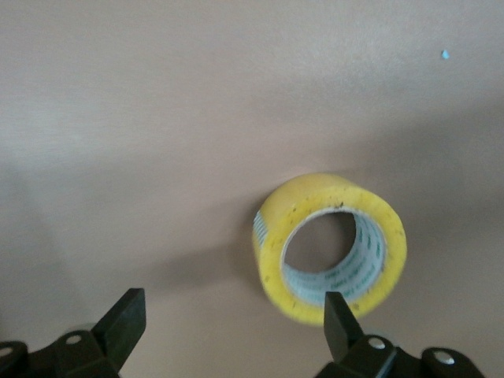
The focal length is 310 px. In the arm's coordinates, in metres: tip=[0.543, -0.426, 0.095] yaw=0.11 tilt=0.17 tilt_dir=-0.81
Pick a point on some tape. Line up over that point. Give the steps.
Tape: pixel (322, 189)
Spot straight below the gripper: (229, 239)
Offset right in the image ≈ 0.064 m
Offset up in the image ≈ 0.051 m
Image right, in the arm's axes = (cos(yaw), sin(yaw)) = (cos(0.11), sin(0.11)) = (0.994, 0.110)
Image up, in the arm's axes = (-sin(yaw), cos(yaw)) = (-0.110, 0.994)
Move = offset right * image right + offset up * image up = 0.064 * (0.994, 0.110) + 0.051 * (-0.110, 0.994) = (0.058, 0.058) m
Goal = tip + move = (0.543, -0.426) + (0.058, 0.058) = (0.601, -0.368) m
Distance to move = sqrt(0.058^2 + 0.058^2) = 0.082 m
Lined up already (within 0.02 m)? 0.082 >= 0.02, so no
